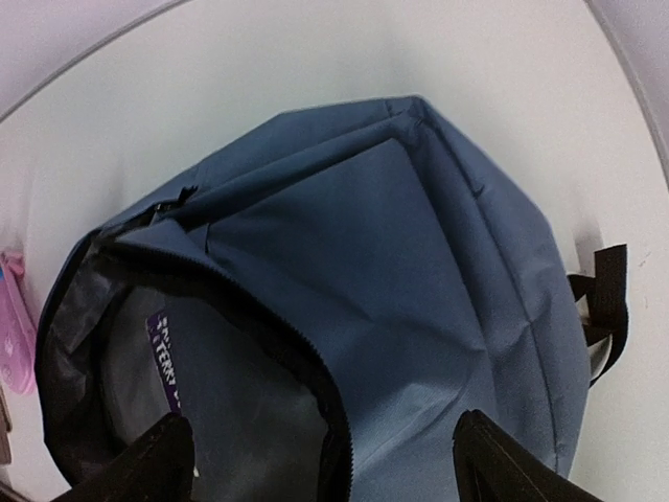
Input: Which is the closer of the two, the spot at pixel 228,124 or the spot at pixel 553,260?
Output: spot at pixel 553,260
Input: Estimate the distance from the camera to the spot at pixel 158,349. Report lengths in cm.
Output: 25.6
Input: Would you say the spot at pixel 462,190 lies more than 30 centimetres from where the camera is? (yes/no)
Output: no
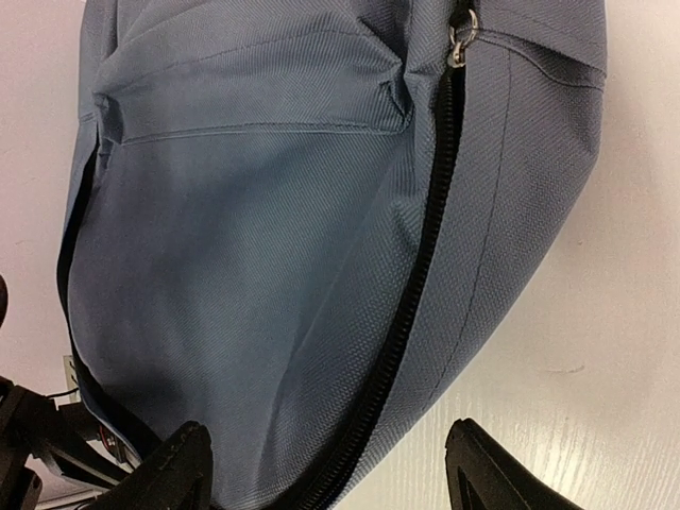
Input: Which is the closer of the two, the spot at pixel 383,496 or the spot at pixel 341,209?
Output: spot at pixel 341,209
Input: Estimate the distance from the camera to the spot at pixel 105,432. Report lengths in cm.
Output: 42.0
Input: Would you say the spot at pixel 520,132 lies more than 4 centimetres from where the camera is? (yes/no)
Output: yes
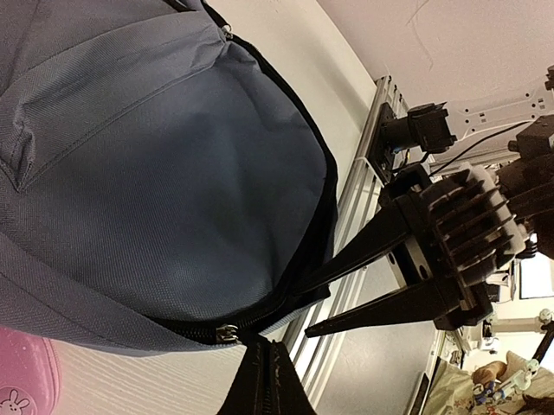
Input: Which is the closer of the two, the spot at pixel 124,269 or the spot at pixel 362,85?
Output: spot at pixel 124,269
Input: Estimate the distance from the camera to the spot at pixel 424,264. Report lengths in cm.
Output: 14.5
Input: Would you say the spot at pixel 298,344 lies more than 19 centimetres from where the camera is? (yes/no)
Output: yes
